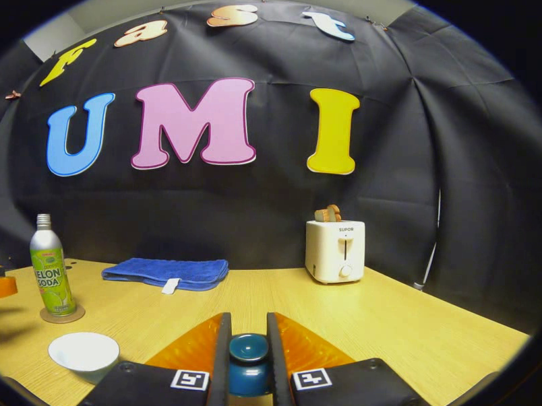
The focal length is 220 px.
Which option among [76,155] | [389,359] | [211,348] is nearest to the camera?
[211,348]

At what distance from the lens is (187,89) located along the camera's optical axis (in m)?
0.566

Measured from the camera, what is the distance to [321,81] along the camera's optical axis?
60.9 cm

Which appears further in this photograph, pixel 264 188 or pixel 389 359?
pixel 264 188

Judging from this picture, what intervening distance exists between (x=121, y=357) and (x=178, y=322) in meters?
0.143

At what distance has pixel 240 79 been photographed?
0.586 m

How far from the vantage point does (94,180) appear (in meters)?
0.547

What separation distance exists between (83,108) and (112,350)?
33.25 inches

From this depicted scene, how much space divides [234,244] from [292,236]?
0.193 meters

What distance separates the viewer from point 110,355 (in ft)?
0.357

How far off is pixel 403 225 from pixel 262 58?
78.9cm

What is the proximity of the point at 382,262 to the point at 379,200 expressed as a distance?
0.241 metres

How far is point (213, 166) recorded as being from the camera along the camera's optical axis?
623 millimetres

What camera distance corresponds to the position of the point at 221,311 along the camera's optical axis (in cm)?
36.1

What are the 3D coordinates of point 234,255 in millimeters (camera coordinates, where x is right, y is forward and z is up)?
(-120, 685, -197)

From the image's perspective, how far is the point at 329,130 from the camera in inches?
25.09

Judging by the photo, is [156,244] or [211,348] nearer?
[211,348]

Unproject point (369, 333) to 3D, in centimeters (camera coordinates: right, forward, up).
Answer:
(15.9, 24.9, -22.0)

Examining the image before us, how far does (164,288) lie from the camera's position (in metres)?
0.453

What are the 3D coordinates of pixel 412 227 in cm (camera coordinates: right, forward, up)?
(48.6, 61.6, -8.2)

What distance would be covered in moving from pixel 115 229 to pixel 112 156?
28.4cm

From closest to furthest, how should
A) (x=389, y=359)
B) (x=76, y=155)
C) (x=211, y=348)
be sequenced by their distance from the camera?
1. (x=211, y=348)
2. (x=389, y=359)
3. (x=76, y=155)

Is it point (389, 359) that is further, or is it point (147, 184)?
point (147, 184)
